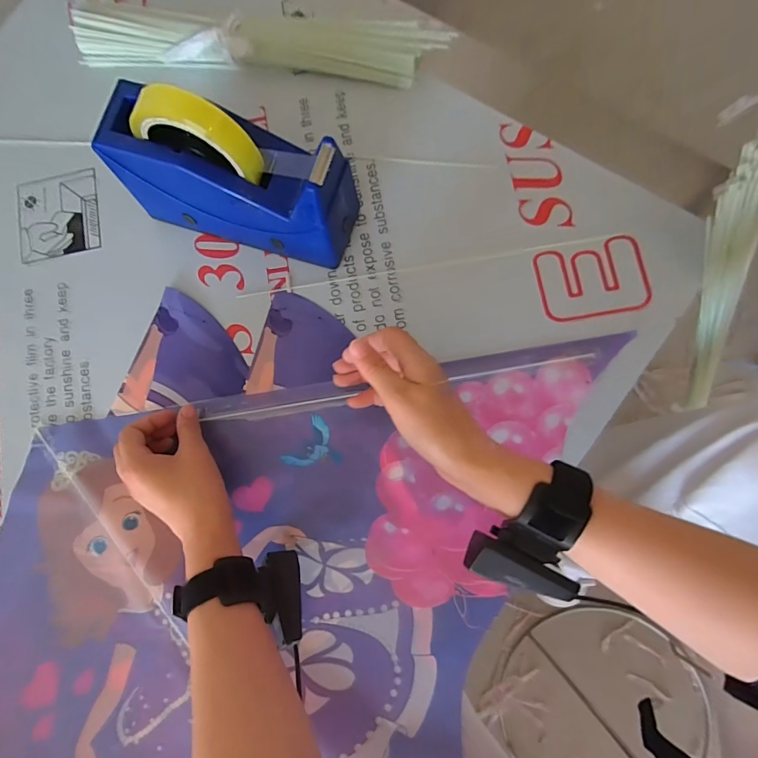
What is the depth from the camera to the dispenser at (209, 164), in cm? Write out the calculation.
Opposite edges: (96, 130), (358, 216)
Physical size parallel to the image plane ≈ 23.4 cm
Size in the image = √((358 - 96)² + (216 - 130)²) = 276 px
Focal length ≈ 420 px
Distance from the camera = focal length · physical size / size in the image = 420 · 23.4 / 276 = 35.6 cm
